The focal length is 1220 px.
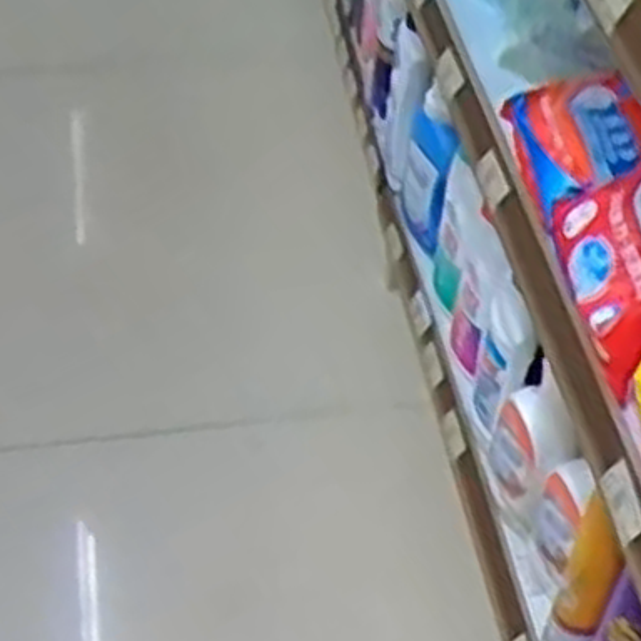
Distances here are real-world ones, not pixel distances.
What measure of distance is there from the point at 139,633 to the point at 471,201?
0.73 meters

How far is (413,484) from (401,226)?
32.3 centimetres

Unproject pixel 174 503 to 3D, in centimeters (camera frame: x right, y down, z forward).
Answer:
(-17.8, 22.3, 149.2)

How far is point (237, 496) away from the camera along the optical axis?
1486 millimetres

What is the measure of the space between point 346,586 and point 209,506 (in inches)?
8.51

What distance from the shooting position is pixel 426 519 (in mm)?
1539

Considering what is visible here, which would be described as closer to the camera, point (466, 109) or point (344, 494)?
point (466, 109)

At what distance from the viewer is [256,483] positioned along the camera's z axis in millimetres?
1478

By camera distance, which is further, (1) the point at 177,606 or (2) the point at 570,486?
(1) the point at 177,606

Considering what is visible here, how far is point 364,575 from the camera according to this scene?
5.127ft

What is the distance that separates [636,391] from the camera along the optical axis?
85.0 cm

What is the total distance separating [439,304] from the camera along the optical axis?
4.586ft

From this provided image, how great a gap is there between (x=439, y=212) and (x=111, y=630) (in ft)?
2.28

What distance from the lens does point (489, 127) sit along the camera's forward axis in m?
1.15

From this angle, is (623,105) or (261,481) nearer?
(623,105)

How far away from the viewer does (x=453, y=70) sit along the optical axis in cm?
120.1

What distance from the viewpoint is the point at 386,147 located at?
160.6cm

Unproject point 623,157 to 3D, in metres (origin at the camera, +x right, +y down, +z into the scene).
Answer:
(0.255, -0.137, 1.027)

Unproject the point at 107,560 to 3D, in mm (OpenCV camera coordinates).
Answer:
(-267, 300, 1532)

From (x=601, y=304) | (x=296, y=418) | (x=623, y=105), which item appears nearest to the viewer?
(x=601, y=304)

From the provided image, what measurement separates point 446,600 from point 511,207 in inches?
27.61

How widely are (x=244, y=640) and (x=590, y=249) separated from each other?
2.897 ft

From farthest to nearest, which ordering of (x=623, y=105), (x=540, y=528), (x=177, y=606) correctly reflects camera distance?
(x=177, y=606)
(x=540, y=528)
(x=623, y=105)
